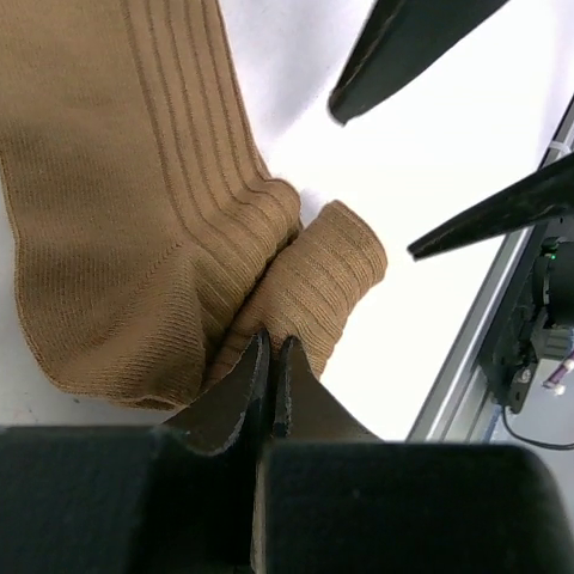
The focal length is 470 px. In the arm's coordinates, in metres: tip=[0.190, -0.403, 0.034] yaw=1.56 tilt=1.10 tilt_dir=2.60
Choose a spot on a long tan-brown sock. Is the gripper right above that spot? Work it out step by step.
Long tan-brown sock: pixel (133, 203)
Spot straight below the gripper: (234, 338)
Offset right in the image ≈ -0.041 m
Offset up in the image ≈ 0.042 m
Image right, in the arm's axes = (cos(yaw), sin(yaw)) = (cos(1.56), sin(1.56)) = (0.011, 1.000)
Image up, in the arm's axes = (-sin(yaw), cos(yaw)) = (-1.000, 0.011)
Move = offset right × image right + offset up × image up = -0.041 × (0.011, 1.000) + 0.042 × (-1.000, 0.011) = (-0.042, -0.041) m
New position = tip + move = (0.190, -0.403) + (-0.042, -0.041) = (0.148, -0.444) m
Distance to move = √((-0.042)² + (-0.041)²) = 0.059 m
Lined up (within 0.02 m)? 0.059 ≥ 0.02, so no
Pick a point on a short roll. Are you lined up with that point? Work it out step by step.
Short roll: pixel (322, 266)
Spot straight below the gripper: (234, 338)
Offset right in the image ≈ 0.010 m
Offset up in the image ≈ 0.025 m
Image right, in the arm's axes = (cos(yaw), sin(yaw)) = (cos(1.56), sin(1.56)) = (0.011, 1.000)
Image up, in the arm's axes = (-sin(yaw), cos(yaw)) = (-1.000, 0.011)
Move = offset right × image right + offset up × image up = 0.010 × (0.011, 1.000) + 0.025 × (-1.000, 0.011) = (-0.025, 0.010) m
New position = tip + move = (0.190, -0.403) + (-0.025, 0.010) = (0.165, -0.393) m
Distance to move = √((-0.025)² + 0.010²) = 0.027 m
Lined up (within 0.02 m)? 0.027 ≥ 0.02, so no
